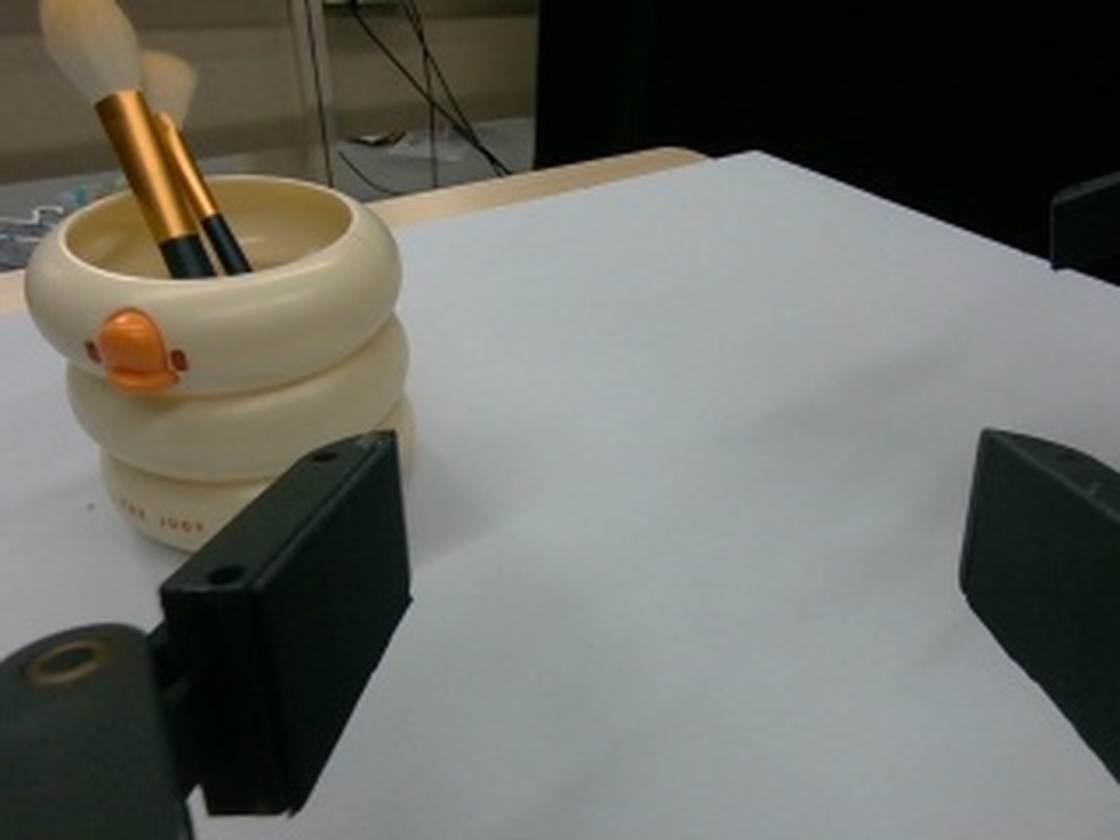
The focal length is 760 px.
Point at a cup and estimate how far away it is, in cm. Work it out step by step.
Location: (236, 369)
Opposite edges: (71, 403), (399, 281)
Size in pixels = sqrt((399 - 71)**2 + (403 - 281)**2) = 350 px
Physical size ~ 10.0 cm
Distance from the camera = focal length * physical size / size in pixels = 760 * 10.0 / 350 = 21.7 cm
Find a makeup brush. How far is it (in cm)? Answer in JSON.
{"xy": [92, 36], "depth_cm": 22.3}
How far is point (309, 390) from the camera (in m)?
0.222
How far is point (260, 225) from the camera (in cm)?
26.7
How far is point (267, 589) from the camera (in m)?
0.065
